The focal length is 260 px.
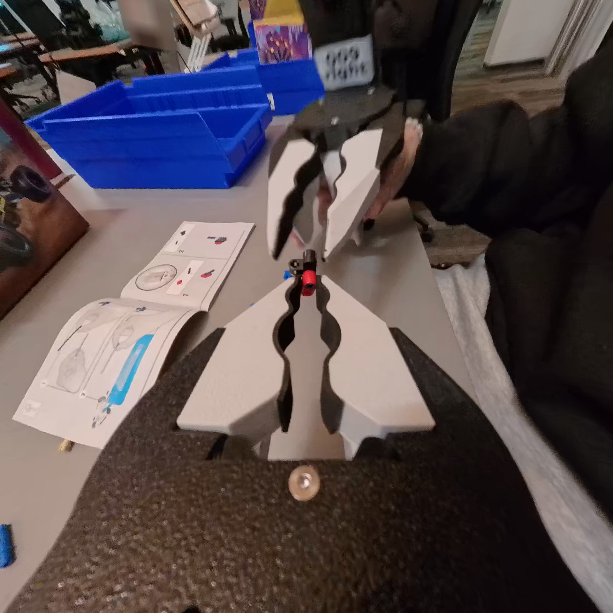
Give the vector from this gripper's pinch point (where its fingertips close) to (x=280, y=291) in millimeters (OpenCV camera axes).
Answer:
(-12, 8, -34)

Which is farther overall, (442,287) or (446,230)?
(446,230)

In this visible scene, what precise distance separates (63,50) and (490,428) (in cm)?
398.4

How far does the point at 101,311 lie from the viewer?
0.757ft

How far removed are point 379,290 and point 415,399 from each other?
181mm

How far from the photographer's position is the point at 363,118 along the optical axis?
177 mm

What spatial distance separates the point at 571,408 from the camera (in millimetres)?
161

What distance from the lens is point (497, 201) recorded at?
0.890 ft

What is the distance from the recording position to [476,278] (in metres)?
0.302

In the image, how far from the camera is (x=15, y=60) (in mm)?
3679

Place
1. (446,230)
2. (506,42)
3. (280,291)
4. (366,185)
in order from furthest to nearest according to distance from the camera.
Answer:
(506,42)
(446,230)
(366,185)
(280,291)

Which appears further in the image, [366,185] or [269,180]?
[269,180]

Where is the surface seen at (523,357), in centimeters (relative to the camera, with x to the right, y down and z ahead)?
(17.1, 4.0, 20.3)

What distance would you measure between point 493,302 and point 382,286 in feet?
0.391

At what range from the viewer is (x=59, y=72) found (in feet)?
7.277

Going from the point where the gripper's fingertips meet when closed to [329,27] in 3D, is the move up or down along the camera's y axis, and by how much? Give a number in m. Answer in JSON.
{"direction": "up", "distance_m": 0.168}

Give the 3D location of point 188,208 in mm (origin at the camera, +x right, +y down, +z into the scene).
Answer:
(-169, -141, 368)

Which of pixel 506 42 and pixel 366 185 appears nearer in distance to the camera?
pixel 366 185

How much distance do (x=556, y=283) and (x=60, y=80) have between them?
3652 millimetres

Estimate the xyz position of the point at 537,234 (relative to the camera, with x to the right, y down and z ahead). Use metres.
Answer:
(0.236, -0.073, 0.262)

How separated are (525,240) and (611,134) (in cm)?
9.3

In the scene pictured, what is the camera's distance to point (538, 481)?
0.613ft

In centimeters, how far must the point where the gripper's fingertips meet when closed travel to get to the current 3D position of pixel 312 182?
9.1

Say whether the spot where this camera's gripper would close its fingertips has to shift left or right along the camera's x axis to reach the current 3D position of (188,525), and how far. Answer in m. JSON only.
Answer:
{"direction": "left", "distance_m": 0.020}

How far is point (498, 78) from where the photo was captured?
8.878 feet

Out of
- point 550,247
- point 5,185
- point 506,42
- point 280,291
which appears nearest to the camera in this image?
point 280,291

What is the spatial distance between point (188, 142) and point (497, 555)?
433 mm
